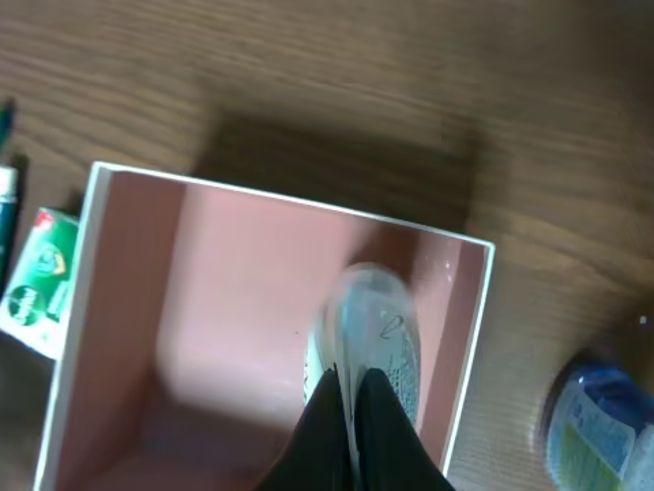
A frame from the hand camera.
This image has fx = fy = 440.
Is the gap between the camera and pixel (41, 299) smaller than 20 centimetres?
nope
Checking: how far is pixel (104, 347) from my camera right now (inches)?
approximately 9.7 inches
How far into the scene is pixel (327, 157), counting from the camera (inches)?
approximately 11.4 inches
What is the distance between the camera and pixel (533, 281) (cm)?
approximately 27.1 centimetres
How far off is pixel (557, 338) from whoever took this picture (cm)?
approximately 26.9 centimetres
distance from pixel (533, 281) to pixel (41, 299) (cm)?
approximately 31.1 centimetres
